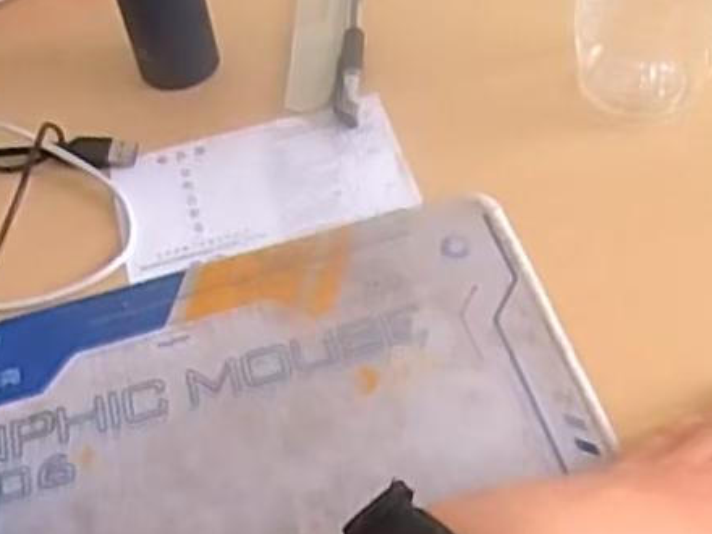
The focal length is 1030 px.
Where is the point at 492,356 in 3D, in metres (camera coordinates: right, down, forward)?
(0.054, 0.035, 0.404)

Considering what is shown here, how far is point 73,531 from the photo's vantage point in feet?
1.236

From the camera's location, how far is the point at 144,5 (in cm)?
48.3

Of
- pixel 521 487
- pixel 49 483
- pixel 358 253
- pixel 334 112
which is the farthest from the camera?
pixel 334 112

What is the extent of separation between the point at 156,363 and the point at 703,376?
0.220 meters

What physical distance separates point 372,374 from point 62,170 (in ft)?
0.617

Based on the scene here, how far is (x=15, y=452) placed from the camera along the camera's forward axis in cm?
39.7

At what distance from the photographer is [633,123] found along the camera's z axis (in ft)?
1.607

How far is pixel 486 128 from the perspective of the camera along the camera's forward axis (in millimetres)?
494

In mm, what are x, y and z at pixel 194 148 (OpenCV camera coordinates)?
(-77, -57, 496)

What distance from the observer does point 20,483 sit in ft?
1.283

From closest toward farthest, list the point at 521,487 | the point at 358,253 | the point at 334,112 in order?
the point at 521,487 → the point at 358,253 → the point at 334,112

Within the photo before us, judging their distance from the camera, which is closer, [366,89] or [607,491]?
[607,491]

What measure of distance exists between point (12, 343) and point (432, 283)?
0.176 m

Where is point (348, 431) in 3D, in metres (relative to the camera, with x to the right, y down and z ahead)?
(-0.003, 0.063, 0.393)

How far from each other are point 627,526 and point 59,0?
44.6cm

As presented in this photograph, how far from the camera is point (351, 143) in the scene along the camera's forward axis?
1.600 ft

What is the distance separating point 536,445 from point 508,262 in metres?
0.086

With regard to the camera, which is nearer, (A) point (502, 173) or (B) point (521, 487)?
(B) point (521, 487)

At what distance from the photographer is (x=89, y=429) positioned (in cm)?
40.2

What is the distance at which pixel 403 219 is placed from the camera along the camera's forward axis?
45.0cm

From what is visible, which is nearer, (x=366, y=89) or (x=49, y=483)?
(x=49, y=483)

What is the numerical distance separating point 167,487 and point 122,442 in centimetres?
2.8
